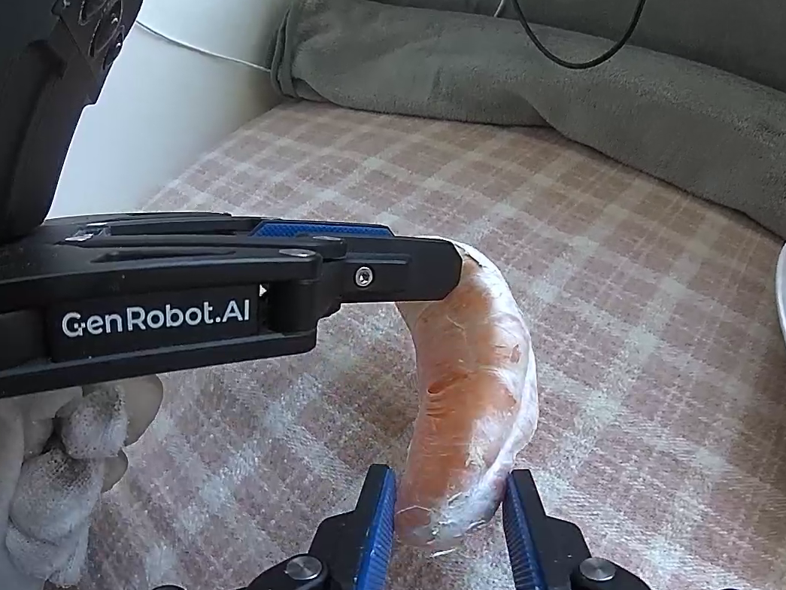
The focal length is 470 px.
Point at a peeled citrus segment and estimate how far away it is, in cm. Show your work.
Location: (477, 375)
Edges: (419, 397), (536, 398)
Size in pixels = sqrt((536 - 419)^2 + (398 - 397)^2) = 117 px
Physical size ≈ 3.3 cm
Distance = focal length * physical size / size in pixels = 470 * 3.3 / 117 = 13.3 cm
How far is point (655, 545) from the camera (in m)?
0.138
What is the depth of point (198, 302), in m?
0.065
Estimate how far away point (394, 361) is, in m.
0.188
